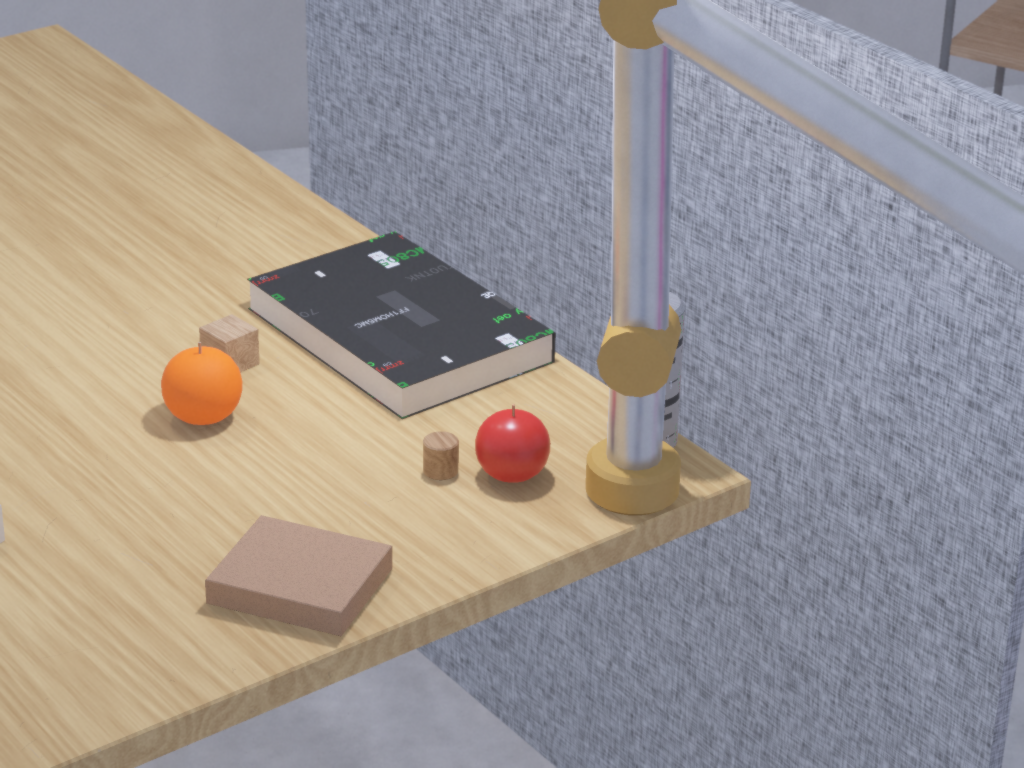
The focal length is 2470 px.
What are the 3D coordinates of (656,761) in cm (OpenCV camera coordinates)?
(17.0, 44.4, 290.3)

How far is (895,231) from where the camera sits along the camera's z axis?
229.4cm

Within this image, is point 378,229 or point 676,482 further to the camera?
point 378,229

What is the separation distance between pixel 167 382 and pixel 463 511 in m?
0.279

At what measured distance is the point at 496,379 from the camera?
2.137 m

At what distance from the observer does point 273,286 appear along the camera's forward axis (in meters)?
2.219

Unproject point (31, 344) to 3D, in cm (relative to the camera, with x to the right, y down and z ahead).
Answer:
(-42.5, -3.5, 218.4)

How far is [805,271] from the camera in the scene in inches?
95.16

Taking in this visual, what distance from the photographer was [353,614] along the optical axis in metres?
1.829

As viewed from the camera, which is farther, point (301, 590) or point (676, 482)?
point (676, 482)

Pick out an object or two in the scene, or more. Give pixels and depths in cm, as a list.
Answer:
- box [299,575]: 184.3 cm
- cube [233,340]: 212.5 cm

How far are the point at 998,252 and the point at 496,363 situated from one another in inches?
23.58

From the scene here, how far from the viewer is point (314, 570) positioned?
6.065 feet

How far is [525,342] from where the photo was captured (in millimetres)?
2138

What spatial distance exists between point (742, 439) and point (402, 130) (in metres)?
0.635

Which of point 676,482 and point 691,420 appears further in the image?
point 691,420

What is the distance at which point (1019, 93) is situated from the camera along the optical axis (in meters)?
4.959

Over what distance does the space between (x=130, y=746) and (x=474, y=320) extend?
1.962ft
